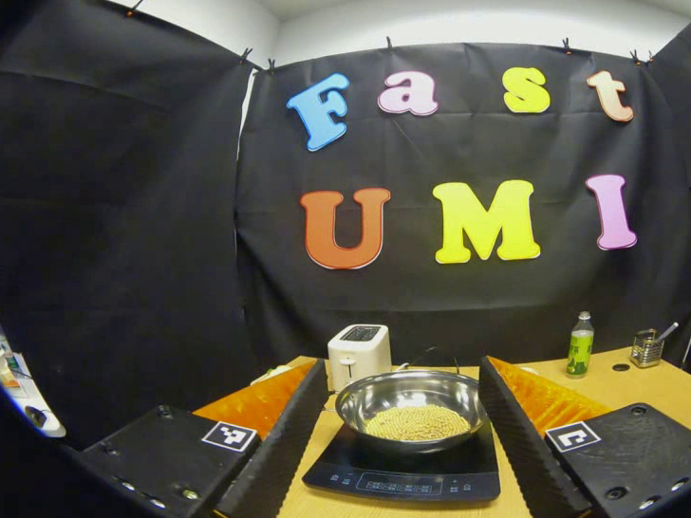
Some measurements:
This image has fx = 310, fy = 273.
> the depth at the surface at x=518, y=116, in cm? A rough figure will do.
82 cm
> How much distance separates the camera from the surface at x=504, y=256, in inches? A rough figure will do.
33 in
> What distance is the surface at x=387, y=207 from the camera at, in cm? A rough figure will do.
96 cm
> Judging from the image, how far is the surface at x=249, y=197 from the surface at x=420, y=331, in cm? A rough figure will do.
80 cm
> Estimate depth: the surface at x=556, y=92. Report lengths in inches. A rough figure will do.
30 in
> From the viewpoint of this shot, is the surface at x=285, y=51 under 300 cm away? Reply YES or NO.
YES
